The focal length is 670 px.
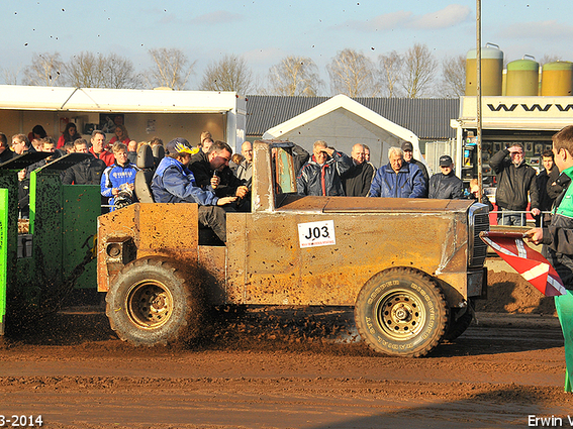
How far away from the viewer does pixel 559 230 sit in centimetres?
410

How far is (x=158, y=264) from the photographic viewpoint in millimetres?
6351

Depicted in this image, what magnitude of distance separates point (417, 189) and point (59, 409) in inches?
207

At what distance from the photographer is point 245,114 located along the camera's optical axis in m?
15.8

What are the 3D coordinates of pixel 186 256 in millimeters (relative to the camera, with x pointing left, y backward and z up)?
(987, -6585, -419)

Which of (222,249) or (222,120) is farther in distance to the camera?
(222,120)

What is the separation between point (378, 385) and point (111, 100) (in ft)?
38.0

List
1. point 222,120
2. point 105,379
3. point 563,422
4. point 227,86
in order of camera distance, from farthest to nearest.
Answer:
point 227,86, point 222,120, point 105,379, point 563,422

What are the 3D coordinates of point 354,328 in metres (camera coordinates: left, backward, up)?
(-0.71, -6.98, -1.19)

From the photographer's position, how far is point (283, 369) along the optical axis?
580cm

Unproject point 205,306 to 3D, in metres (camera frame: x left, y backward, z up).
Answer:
(0.78, -6.43, -0.89)

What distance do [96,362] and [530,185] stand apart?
7650 millimetres

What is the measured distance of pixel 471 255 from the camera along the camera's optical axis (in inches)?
241

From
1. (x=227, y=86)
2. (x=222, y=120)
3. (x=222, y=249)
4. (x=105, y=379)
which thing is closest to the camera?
(x=105, y=379)

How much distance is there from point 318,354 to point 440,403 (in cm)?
163

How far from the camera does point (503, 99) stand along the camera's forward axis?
17.9 metres

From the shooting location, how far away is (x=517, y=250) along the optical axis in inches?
172

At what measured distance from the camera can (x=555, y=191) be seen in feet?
34.4

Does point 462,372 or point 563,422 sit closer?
point 563,422

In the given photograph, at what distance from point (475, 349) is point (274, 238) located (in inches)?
90.8

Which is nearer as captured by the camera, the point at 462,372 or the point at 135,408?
the point at 135,408

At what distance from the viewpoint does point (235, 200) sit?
22.1 ft

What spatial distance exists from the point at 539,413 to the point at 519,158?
674cm
